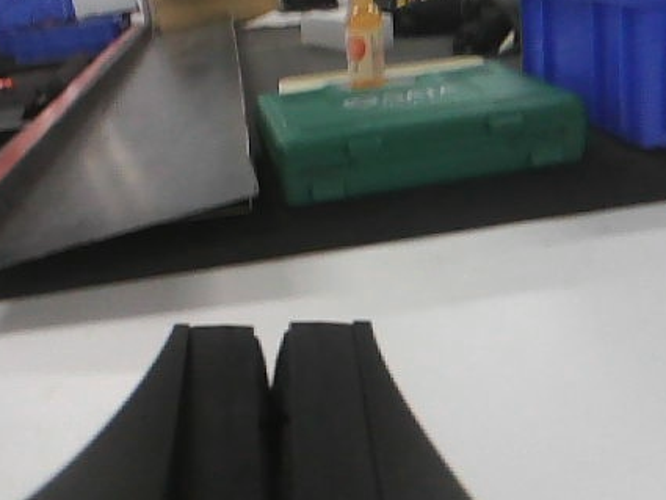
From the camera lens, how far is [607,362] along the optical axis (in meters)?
0.58

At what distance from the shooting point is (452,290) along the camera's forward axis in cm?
70.7

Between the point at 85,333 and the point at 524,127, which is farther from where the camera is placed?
the point at 524,127

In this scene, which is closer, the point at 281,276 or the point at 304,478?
the point at 304,478

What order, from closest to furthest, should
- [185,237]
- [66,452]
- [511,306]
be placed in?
[66,452] < [511,306] < [185,237]

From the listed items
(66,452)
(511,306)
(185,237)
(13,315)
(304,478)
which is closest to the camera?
(304,478)

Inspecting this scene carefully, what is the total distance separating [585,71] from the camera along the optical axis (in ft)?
3.15

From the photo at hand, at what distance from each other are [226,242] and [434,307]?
0.24 meters

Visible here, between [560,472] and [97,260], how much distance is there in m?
0.52

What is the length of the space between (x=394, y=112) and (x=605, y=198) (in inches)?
9.49

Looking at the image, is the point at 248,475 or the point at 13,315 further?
the point at 13,315

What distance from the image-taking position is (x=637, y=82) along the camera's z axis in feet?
2.81

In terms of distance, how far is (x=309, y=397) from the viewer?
0.326ft

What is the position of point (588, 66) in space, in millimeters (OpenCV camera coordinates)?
(307, -222, 947)

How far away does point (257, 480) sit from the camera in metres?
0.09

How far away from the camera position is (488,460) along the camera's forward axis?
0.49 metres

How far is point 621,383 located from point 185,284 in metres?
0.41

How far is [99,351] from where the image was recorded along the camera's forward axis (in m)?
0.66

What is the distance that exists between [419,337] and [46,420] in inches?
11.57

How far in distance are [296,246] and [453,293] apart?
0.614 feet

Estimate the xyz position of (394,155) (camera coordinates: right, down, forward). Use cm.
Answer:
(6.5, -10.0, 82.7)

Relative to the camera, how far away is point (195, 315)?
705 millimetres

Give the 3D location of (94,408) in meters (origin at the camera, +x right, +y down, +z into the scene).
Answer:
(-0.179, 0.119, 0.585)
